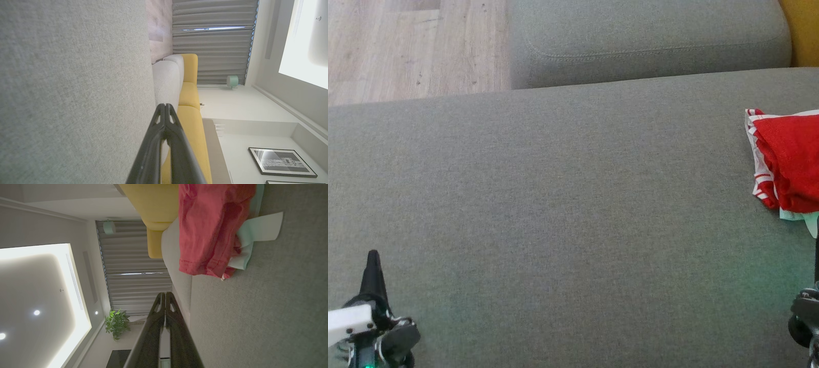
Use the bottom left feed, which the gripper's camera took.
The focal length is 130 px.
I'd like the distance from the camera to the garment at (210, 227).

about 5.7 in

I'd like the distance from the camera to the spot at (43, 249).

about 79.6 in

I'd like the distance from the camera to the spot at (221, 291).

about 8.3 in

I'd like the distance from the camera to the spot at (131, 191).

about 21.3 in

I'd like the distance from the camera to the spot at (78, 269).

about 117.2 in

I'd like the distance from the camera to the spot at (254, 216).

about 5.3 in

